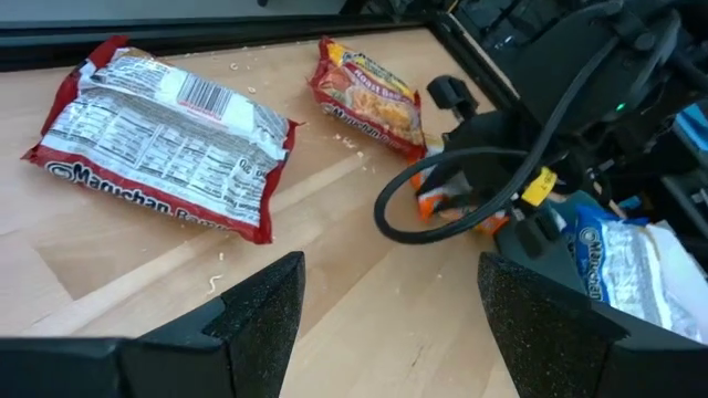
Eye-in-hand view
Left or right: which way must the jaws travel to line up with the packet at <158, 138>? Answer in a sentence. The packet at <158, 138> is positioned to the gripper's left.
What is the distance between the camera and the packet at <158, 138>? Answer in a sentence. Measured from the camera, the packet at <158, 138> is 0.217 meters away.
